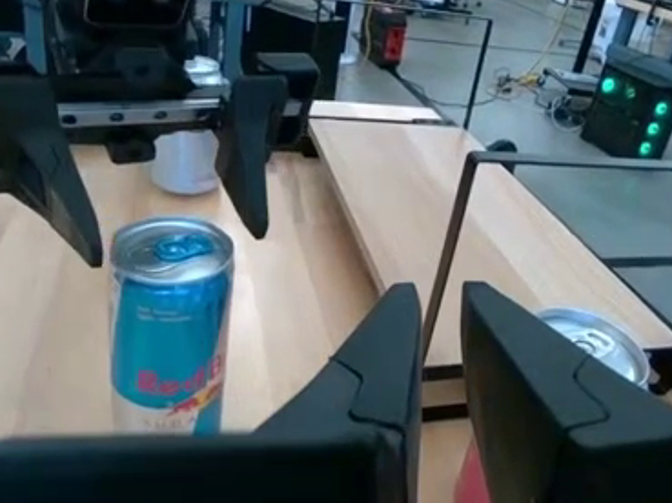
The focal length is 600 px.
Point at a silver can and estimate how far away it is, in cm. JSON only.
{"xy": [583, 321], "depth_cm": 27.4}
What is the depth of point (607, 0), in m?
3.852
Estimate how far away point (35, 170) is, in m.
0.242
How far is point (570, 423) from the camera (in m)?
0.061
